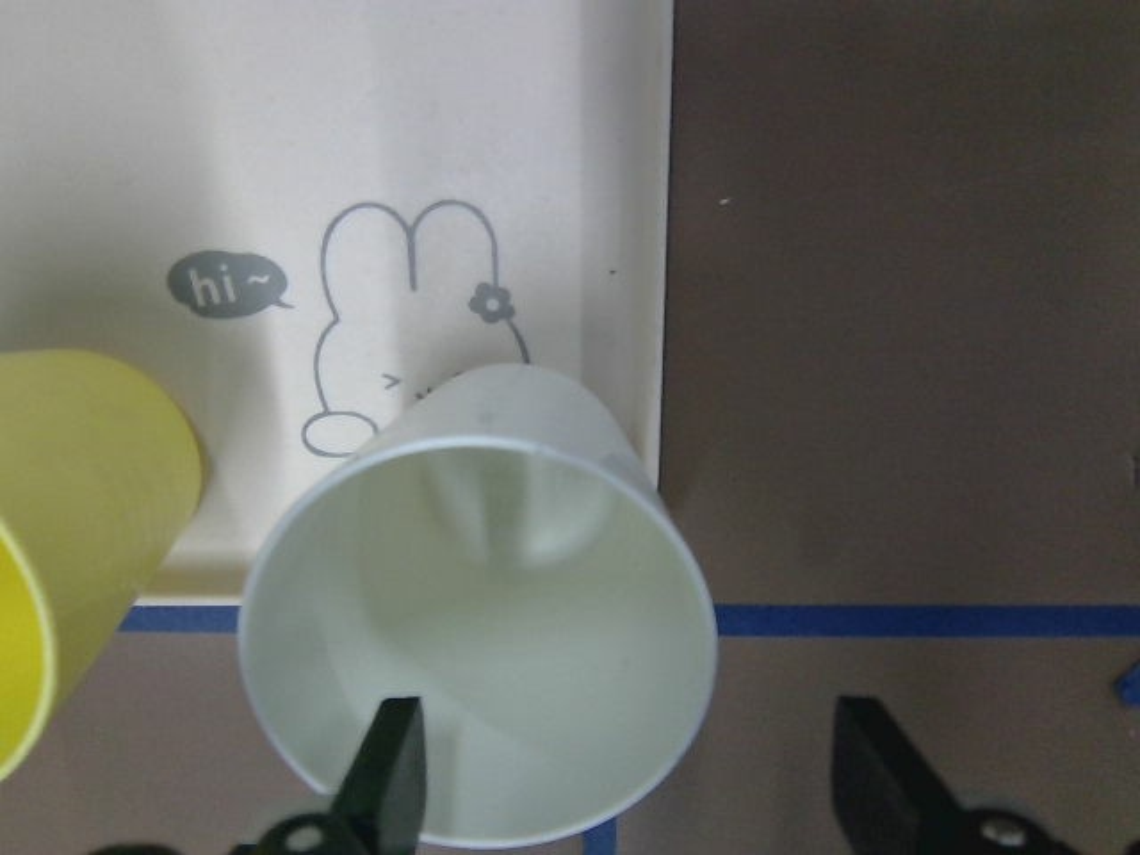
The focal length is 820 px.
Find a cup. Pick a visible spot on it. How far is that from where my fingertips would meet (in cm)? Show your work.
Where the fingertips would meet: at (638, 726), depth ≈ 16.0 cm
Cup: at (488, 565), depth ≈ 21.2 cm
Ahead = object depth − fingertip depth = 21.2 − 16.0 = 5.2 cm
Right of the fingertips ≈ -3.5 cm
Down from the fingertips ≈ -2.3 cm
Straight-line distance = √(ahead² + right² + down²) = √(5.2² + (-3.5)² + (-2.3)²) = 6.7 cm
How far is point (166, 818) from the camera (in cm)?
24.0
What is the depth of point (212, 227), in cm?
18.8
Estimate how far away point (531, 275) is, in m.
0.193
